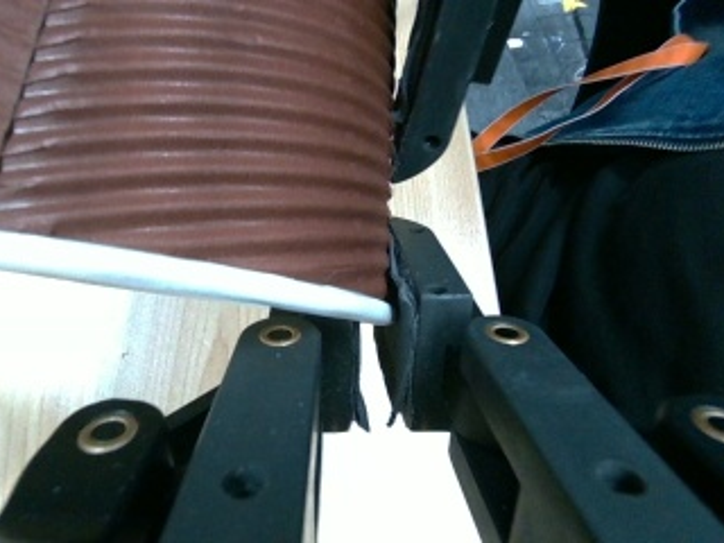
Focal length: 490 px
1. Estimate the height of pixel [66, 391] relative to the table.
Approximately 0.0 cm.
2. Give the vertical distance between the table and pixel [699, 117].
Approximately 1.9 cm.
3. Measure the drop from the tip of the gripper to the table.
Approximately 9.8 cm.
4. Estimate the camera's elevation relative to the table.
Approximately 20.1 cm.
